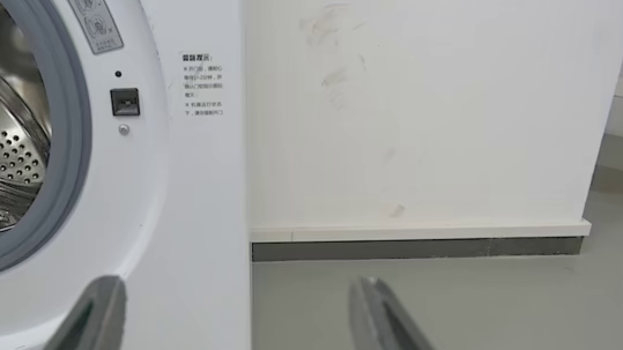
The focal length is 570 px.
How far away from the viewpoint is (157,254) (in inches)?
19.28

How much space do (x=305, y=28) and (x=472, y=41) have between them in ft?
0.92

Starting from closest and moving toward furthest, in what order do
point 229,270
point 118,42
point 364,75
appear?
point 118,42
point 229,270
point 364,75

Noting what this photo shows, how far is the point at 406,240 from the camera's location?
46.35 inches

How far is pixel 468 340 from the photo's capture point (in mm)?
957

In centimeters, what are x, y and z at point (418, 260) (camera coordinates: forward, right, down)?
(119.7, 21.3, 17.5)

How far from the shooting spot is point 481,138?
1.12 m

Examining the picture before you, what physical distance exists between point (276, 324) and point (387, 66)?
0.48 m

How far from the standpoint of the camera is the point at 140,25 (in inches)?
17.14

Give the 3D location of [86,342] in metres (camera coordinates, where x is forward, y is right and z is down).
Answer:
(0.088, -0.037, 0.027)

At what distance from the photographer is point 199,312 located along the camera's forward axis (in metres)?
0.52

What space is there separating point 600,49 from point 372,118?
0.39 meters

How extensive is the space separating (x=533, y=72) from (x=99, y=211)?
842mm

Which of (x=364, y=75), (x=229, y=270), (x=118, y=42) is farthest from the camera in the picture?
(x=364, y=75)

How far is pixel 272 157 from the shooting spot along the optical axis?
3.582 feet

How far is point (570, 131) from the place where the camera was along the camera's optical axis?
3.715ft

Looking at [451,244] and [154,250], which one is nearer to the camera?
[154,250]

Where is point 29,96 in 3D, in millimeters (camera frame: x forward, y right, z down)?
(790, -399, -114)

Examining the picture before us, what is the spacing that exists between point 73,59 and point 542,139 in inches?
35.94

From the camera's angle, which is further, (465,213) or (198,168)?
(465,213)

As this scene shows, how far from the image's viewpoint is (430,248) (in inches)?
46.86

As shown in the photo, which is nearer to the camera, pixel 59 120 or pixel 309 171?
pixel 59 120

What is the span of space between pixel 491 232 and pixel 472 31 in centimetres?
38.4
